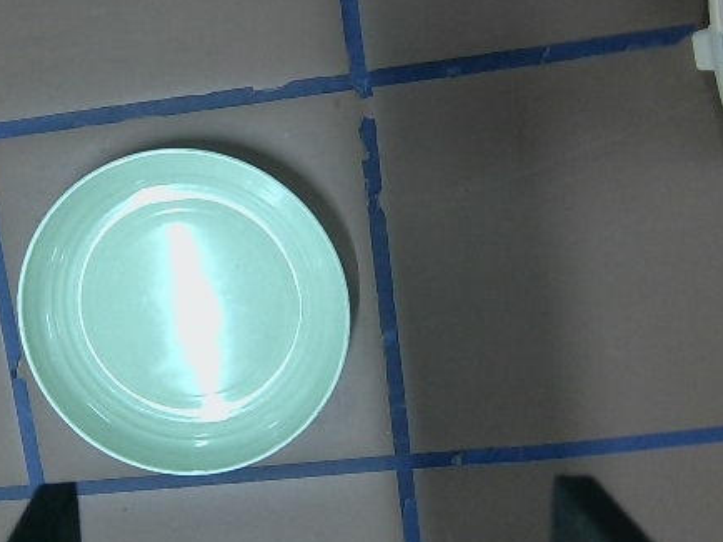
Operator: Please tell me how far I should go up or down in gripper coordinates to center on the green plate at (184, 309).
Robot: 32 mm down
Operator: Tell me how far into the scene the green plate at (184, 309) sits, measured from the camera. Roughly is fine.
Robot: Approx. 485 mm
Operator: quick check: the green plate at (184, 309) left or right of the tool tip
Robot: Left
